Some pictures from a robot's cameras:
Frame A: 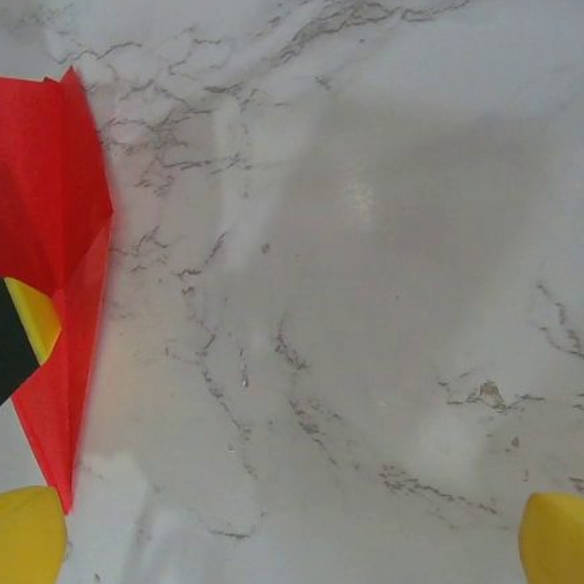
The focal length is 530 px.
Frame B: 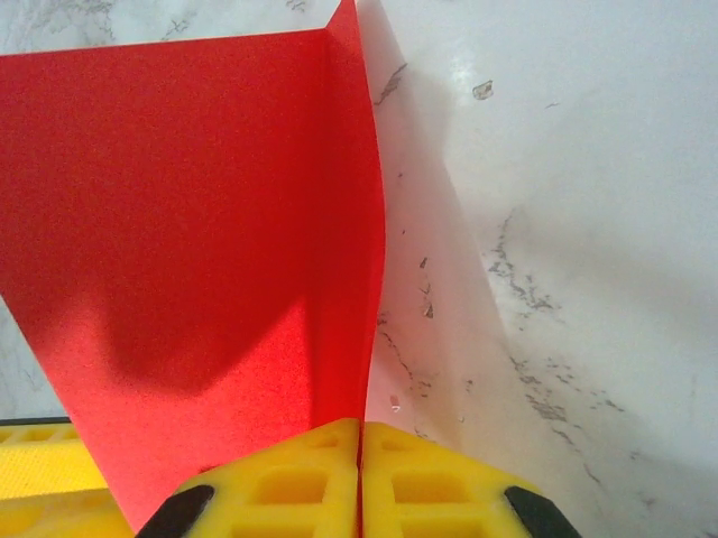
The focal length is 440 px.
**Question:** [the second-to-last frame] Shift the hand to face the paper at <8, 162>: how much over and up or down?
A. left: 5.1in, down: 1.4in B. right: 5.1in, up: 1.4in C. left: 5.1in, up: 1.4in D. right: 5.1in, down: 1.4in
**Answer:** C.

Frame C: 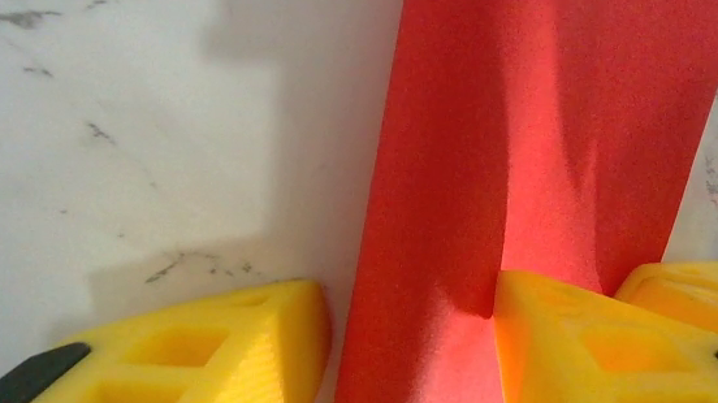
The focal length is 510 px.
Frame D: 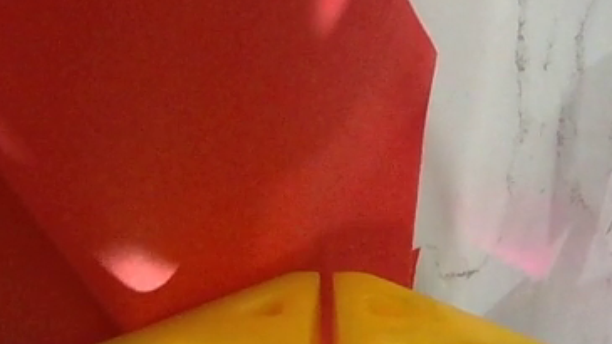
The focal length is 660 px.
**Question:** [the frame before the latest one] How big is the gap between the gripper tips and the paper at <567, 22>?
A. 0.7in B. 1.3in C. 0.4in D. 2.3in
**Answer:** D.

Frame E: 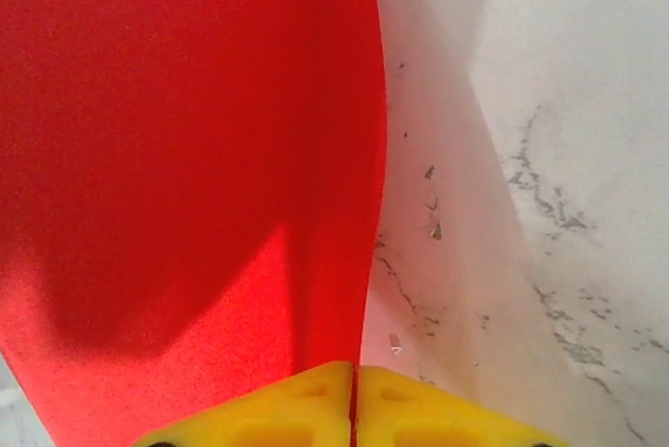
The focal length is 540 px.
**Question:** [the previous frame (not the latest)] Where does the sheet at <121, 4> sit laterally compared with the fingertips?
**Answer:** Left: 0.7in

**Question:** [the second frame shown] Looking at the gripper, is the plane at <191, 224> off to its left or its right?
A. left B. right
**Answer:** A.

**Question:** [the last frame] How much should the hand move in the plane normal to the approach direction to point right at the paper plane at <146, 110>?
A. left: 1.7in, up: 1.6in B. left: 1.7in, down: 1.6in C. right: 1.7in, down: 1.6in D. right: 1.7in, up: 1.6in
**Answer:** A.

